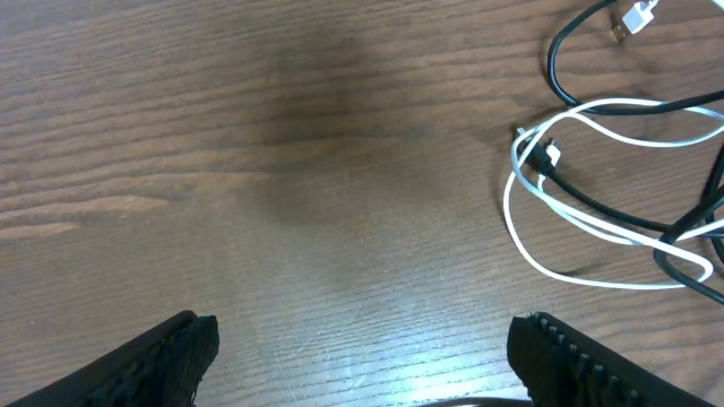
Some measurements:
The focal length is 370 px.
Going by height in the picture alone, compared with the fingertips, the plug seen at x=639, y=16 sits higher.
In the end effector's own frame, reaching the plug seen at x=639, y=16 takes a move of 7.1 in right, 3.1 in up and 7.8 in forward.
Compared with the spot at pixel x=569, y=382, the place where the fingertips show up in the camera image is higher.
